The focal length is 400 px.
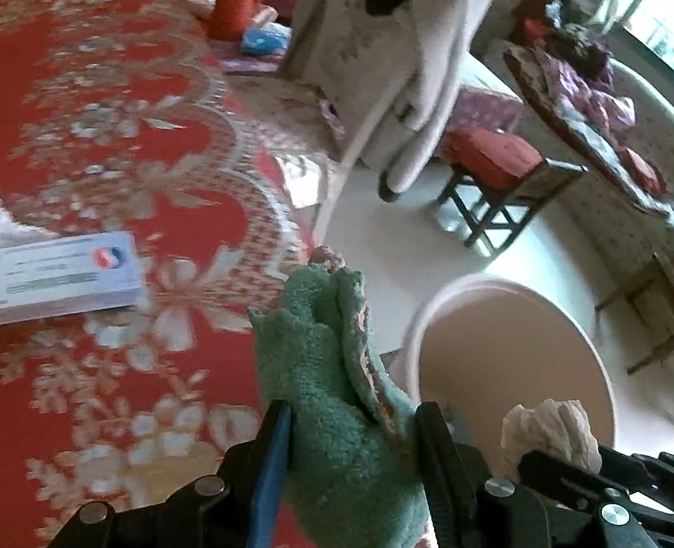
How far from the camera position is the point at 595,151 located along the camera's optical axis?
1.759 m

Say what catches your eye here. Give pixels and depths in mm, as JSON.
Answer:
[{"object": "flat blue-and-white box", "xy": [56, 277], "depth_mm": 179}, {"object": "pale garment", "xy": [411, 45], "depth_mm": 583}, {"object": "green terry cloth", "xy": [333, 407], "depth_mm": 115}]

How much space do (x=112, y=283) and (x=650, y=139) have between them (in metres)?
2.908

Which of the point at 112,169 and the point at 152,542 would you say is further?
the point at 112,169

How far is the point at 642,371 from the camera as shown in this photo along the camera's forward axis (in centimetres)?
146.1

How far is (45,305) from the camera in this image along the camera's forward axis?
0.560ft

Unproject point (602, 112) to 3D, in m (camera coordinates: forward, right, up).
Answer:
(1.883, 1.578, 1.039)

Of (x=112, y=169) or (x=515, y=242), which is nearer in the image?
(x=112, y=169)

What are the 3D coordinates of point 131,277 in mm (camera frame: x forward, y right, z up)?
(206, -117, 0)

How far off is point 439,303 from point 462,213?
1240 mm

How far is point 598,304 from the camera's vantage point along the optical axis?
161.7 centimetres

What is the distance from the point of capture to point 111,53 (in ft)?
1.236

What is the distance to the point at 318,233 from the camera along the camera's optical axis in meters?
1.032

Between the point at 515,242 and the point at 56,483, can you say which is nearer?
the point at 56,483

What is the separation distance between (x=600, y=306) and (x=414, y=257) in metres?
0.999

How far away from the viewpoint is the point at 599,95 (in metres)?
1.896

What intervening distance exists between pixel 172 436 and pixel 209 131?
25.7cm

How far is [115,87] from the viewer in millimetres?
336
